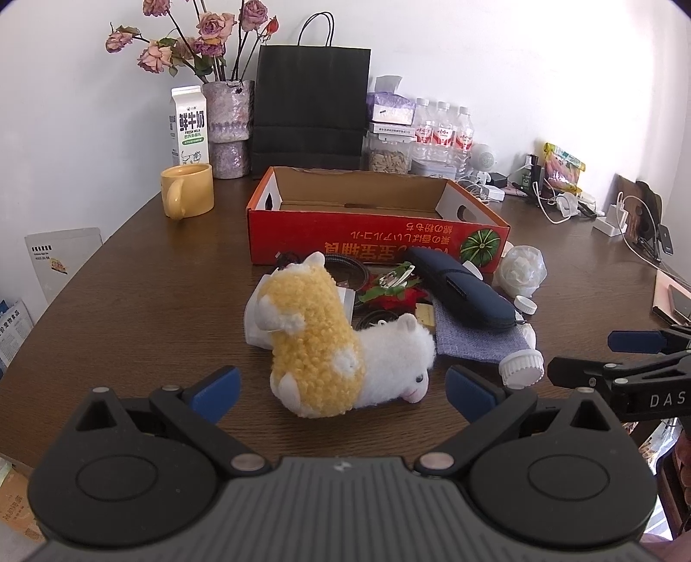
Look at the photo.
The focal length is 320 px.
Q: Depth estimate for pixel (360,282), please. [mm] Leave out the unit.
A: 359
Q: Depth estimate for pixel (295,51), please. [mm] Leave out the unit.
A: 573
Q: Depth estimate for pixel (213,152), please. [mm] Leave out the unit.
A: 678
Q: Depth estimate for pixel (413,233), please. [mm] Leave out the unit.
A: 372
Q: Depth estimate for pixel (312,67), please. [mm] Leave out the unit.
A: 596
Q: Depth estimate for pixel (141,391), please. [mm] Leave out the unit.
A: 213
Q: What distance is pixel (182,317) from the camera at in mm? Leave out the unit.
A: 292
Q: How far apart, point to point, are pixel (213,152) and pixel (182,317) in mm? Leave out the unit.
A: 545
